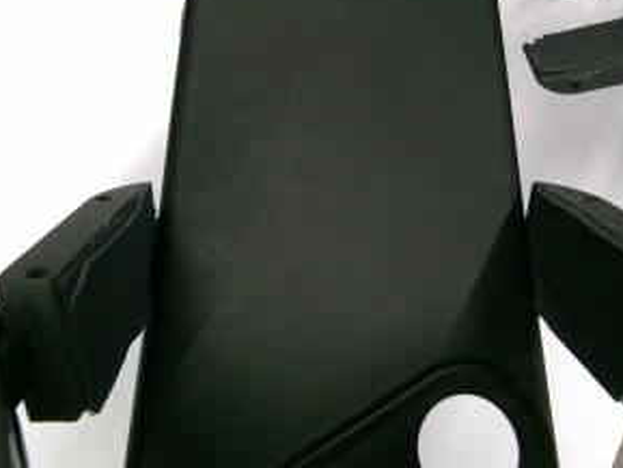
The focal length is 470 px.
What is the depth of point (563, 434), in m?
0.193
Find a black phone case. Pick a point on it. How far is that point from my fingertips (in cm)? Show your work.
Where the fingertips would meet: at (352, 217), depth ≈ 11.2 cm
Black phone case: at (343, 311), depth ≈ 8.3 cm
Forward = object depth − fingertip depth = 8.3 − 11.2 = -2.9 cm
Right of the fingertips ≈ -0.4 cm
Down from the fingertips ≈ 1.6 cm
Distance = √(forward² + right² + down²) = √((-2.9)² + (-0.4)² + 1.6²) = 3.3 cm
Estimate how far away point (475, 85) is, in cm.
9.7
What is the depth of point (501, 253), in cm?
8.6
